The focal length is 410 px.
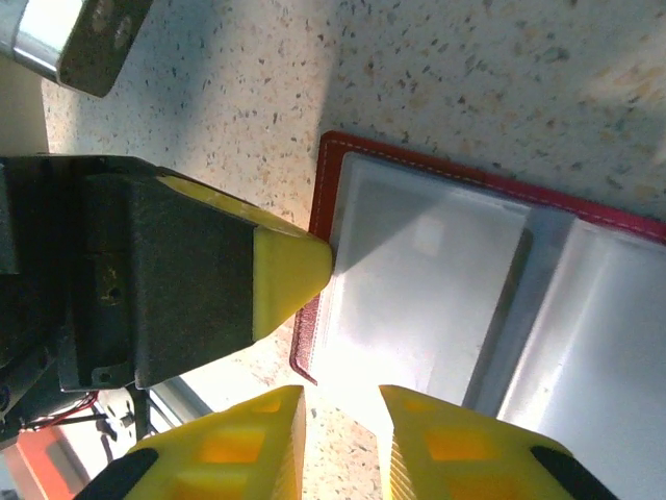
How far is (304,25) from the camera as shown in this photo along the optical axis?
0.140m

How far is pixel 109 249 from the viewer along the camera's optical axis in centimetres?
11.0

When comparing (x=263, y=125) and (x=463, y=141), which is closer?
(x=463, y=141)

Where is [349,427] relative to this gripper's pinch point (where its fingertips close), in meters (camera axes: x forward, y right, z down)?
(0.085, 0.005, 0.041)

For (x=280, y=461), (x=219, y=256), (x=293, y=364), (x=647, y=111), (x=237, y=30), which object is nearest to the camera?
(x=280, y=461)

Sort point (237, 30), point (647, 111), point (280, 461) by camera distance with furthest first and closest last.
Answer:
point (237, 30)
point (647, 111)
point (280, 461)

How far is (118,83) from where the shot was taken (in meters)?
0.233

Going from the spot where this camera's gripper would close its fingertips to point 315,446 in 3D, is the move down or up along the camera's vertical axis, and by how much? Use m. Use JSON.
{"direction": "down", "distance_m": 0.059}

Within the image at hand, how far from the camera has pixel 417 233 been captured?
0.122 m

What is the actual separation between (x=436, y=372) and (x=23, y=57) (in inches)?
5.56

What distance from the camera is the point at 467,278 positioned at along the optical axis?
0.115 meters

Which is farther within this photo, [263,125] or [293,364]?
[293,364]

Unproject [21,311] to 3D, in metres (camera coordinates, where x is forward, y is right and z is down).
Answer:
(0.092, -0.072, 0.013)

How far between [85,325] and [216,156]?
10.1 cm

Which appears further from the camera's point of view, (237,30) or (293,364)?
(293,364)

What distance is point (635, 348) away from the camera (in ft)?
0.305

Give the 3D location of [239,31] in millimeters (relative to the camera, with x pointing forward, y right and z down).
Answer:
(161, -38, -88)

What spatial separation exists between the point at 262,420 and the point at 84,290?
0.073m

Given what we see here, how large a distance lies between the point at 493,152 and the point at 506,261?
30 millimetres

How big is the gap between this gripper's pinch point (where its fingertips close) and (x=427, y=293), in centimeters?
4.8

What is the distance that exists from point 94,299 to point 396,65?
0.111 metres

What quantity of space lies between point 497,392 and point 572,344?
0.088 ft

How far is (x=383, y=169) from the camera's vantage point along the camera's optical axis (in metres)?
0.124

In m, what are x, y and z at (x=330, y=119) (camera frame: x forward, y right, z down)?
(0.143, -0.001, -0.047)

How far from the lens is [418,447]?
6.4 centimetres

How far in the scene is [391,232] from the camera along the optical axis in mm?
128

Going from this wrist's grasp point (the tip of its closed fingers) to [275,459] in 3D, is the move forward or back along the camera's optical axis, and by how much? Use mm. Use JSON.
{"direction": "back", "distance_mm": 33}
